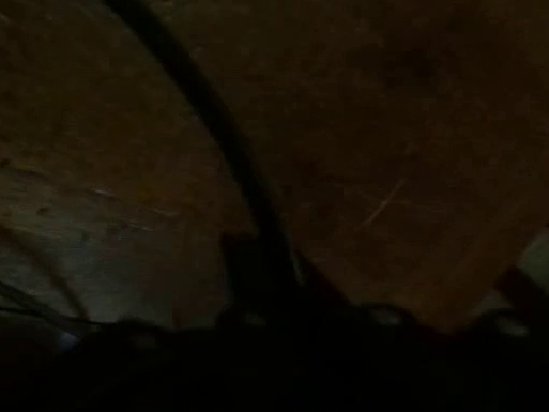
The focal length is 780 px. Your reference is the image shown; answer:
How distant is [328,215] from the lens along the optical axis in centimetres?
39.7

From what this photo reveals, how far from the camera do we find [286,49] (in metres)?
0.315

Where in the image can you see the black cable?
(126, 3)

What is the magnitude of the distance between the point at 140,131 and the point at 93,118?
0.022 m

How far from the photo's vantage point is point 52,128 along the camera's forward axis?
0.887 feet

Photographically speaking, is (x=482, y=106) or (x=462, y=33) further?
(x=482, y=106)

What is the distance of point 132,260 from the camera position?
33.6 centimetres

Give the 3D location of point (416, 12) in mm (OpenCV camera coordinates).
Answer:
(59, -82, 347)

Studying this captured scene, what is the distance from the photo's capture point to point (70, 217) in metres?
0.300

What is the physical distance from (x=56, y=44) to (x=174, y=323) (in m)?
0.171

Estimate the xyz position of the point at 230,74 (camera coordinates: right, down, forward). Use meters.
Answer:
(-0.017, -0.051, 0.307)

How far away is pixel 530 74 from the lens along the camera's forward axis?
16.57 inches

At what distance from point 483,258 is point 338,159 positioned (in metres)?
0.175

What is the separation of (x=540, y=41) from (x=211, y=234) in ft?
0.620

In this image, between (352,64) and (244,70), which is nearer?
(244,70)

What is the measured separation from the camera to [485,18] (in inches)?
14.74

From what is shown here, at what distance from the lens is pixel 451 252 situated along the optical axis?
1.589 feet
